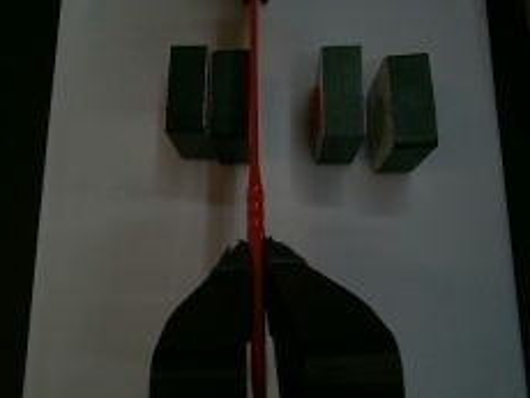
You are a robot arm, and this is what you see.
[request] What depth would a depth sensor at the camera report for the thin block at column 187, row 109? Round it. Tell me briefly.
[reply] 16 centimetres.
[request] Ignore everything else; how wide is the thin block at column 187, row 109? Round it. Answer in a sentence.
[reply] I'd say 2 centimetres.
